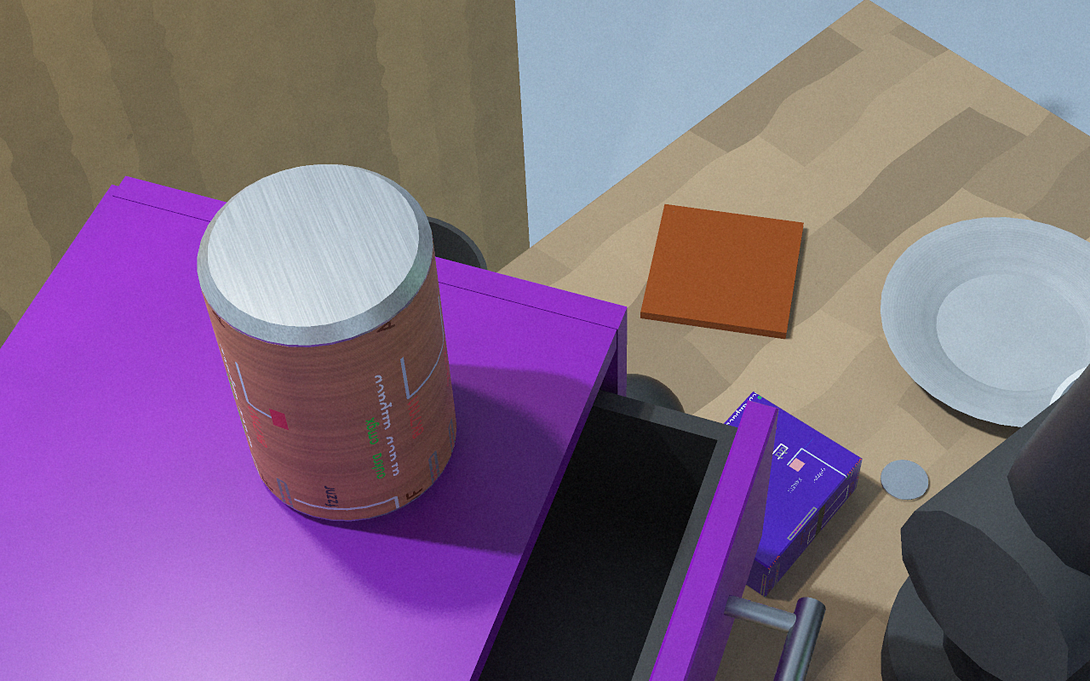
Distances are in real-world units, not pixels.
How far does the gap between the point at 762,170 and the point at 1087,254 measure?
0.19 metres

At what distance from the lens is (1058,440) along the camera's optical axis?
62.6 cm

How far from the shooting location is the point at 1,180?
1157 millimetres

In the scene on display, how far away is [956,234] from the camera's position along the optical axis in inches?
37.62

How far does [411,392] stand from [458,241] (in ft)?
0.98

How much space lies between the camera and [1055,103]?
211.1cm

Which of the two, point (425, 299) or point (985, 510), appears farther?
point (985, 510)

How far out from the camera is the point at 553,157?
6.838 feet

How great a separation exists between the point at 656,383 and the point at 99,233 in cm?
29.4

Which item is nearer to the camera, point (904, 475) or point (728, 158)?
point (904, 475)

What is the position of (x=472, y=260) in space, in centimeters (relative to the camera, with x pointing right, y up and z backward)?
(-3.6, 3.9, -84.7)

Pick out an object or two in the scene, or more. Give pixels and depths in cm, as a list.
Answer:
- plate (991, 315): 93.4 cm
- can (332, 338): 51.9 cm

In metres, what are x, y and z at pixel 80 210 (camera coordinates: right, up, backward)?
(-0.330, 0.092, -1.227)

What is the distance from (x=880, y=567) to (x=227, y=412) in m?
0.36

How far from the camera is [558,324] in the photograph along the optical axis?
0.66 metres

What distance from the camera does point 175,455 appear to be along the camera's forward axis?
0.62 metres

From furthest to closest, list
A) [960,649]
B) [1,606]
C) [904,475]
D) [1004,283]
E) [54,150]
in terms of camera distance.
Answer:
[54,150] → [1004,283] → [904,475] → [960,649] → [1,606]

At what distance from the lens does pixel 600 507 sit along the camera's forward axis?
72.8cm
